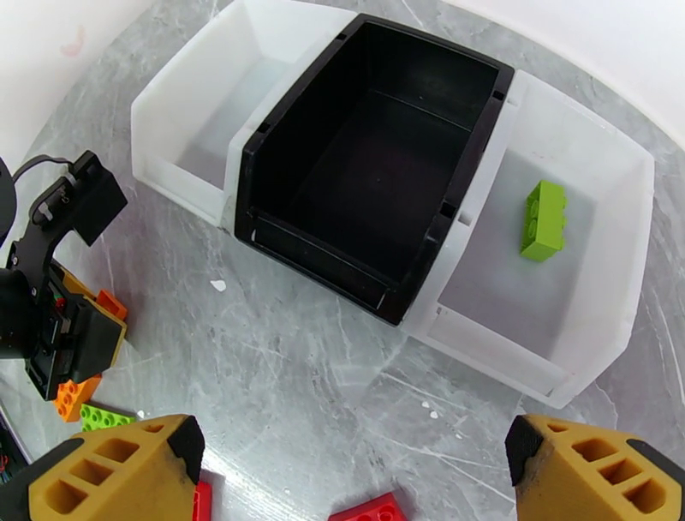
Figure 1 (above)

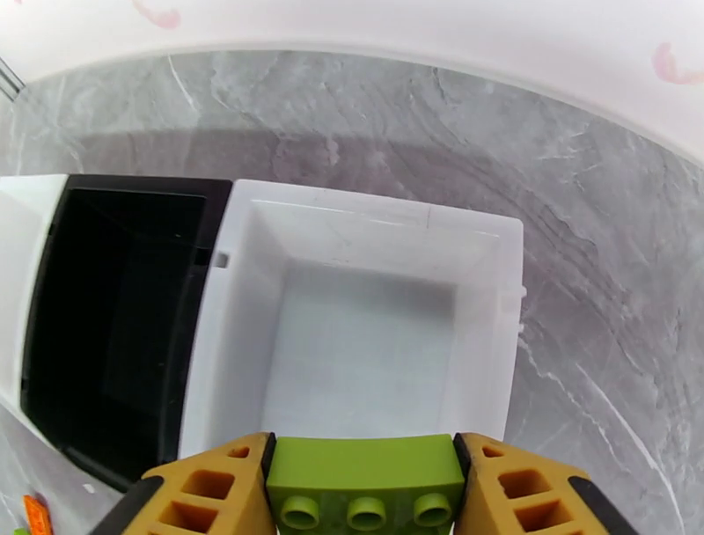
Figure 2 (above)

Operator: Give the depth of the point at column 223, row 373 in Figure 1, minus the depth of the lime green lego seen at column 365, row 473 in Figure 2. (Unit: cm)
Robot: 16.3 centimetres
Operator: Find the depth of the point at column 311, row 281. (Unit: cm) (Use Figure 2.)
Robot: about 21.3 centimetres
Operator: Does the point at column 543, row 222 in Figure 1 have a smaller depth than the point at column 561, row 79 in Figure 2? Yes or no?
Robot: yes
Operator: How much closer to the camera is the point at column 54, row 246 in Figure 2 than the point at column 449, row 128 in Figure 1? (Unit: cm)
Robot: 12.4 centimetres
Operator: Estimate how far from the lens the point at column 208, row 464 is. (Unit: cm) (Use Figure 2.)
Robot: about 6.9 centimetres
